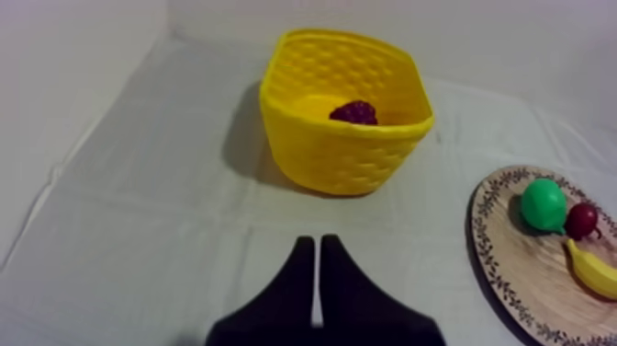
[request] The small red fruit at pixel column 582, row 221 is fixed in place; which horizontal direction should the yellow basket at pixel column 344, row 156 be shifted to reach it? Return JSON.
[reply] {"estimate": "right"}
[request] The yellow basket at pixel column 344, row 156 stays put; if you carried the yellow toy banana at pixel column 592, row 269 there, would you move it right or left across the image? Return JSON.
[reply] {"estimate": "left"}
[request] Is the yellow basket at pixel column 344, row 156 broader than 40 centimetres? Return JSON.
[reply] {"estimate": false}
